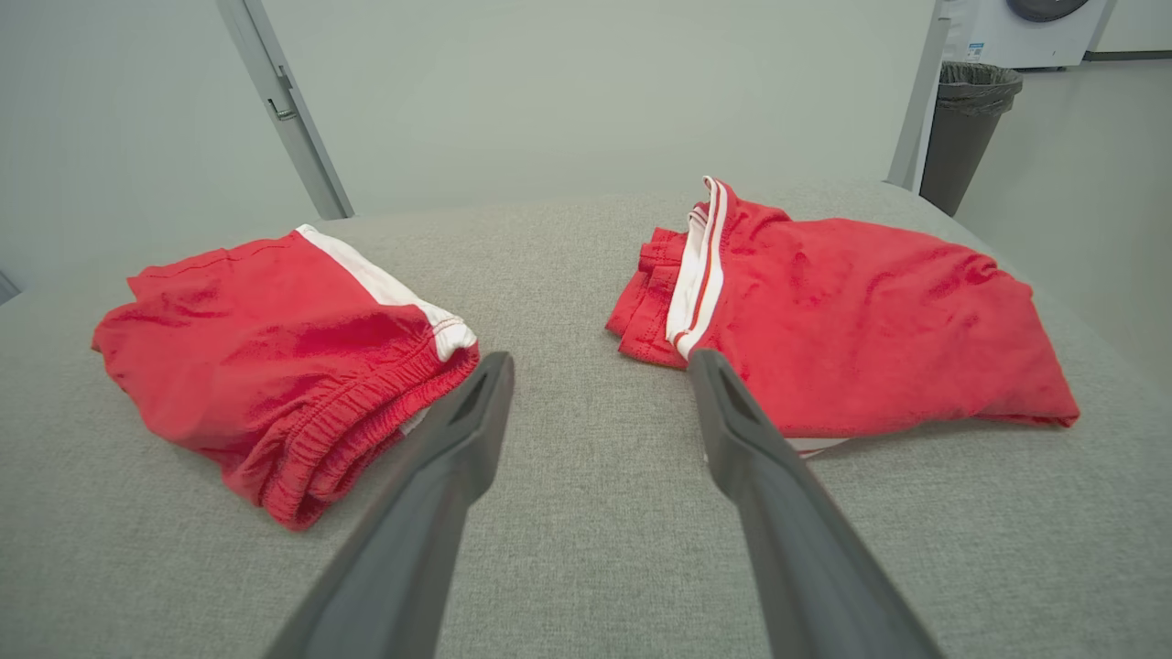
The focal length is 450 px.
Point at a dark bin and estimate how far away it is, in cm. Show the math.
Position in the image: (966, 135)
Endpoints: (959, 204), (984, 65)
Span in the image = sqrt((984 - 959)^2 + (204 - 65)^2) = 141 px
Physical span ≈ 30.0 cm
Distance = focal length * physical span / span in the image = 450 * 30.0 / 141 = 95.7 cm
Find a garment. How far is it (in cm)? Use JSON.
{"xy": [873, 326], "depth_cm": 22.1}
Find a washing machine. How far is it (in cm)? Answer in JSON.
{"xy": [1007, 33], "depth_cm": 194.4}
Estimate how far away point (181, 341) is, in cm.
27.4
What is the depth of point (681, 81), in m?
0.632
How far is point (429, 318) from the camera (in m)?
0.223
